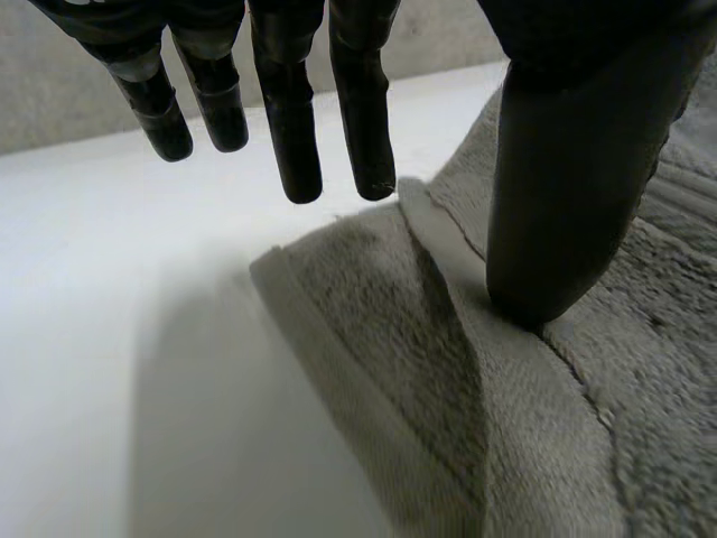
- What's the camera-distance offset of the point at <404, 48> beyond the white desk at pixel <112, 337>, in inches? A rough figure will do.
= 16
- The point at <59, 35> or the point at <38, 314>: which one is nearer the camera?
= point at <38, 314>
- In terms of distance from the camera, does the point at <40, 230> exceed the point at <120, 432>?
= Yes
